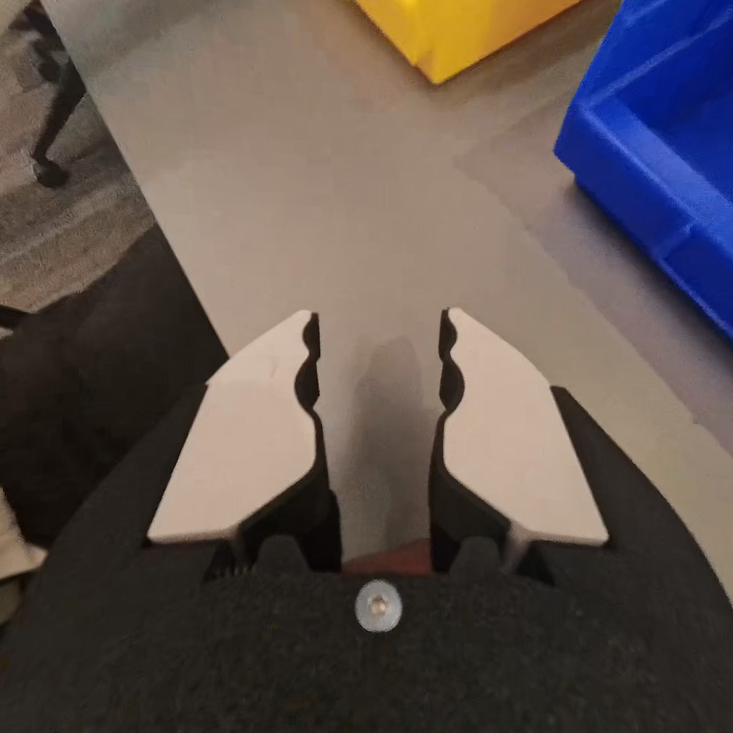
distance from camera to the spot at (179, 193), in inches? Approx. 8 in
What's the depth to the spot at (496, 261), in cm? Approx. 18 cm
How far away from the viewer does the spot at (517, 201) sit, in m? Approx. 0.19 m
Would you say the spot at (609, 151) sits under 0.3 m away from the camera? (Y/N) Y
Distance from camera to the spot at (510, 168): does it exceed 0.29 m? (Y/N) N
